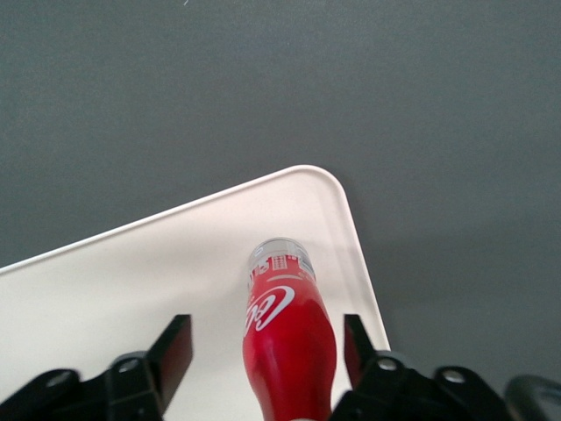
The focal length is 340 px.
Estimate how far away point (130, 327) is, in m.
0.285
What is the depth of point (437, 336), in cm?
32.1
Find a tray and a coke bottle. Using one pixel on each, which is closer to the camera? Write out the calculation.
Tray: at (132, 273), depth ≈ 27.5 cm
Coke bottle: at (287, 346), depth ≈ 13.8 cm
Depths: 13.8 < 27.5
Closer: coke bottle
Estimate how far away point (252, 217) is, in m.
0.271
